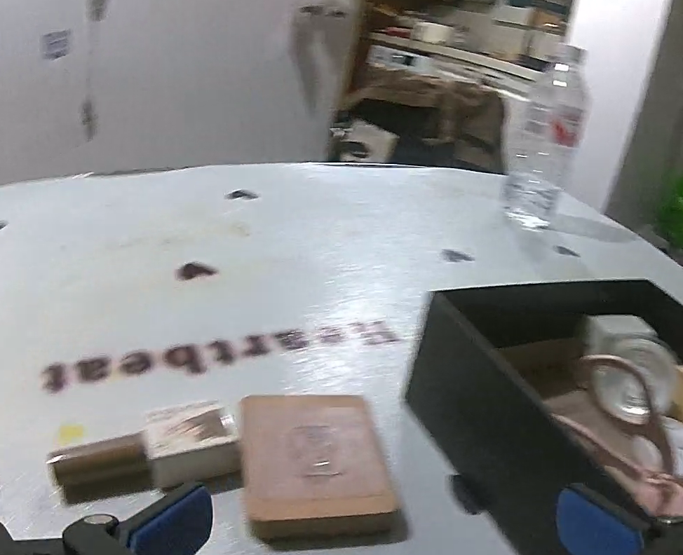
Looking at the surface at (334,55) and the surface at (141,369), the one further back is the surface at (334,55).
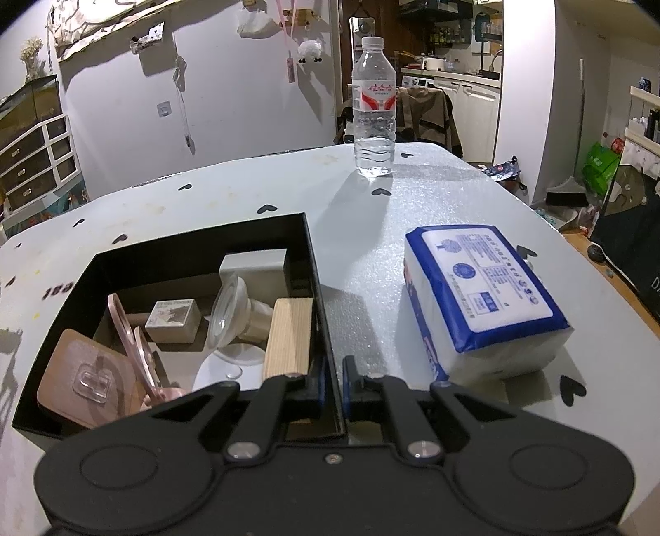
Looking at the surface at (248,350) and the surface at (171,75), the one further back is the surface at (171,75).
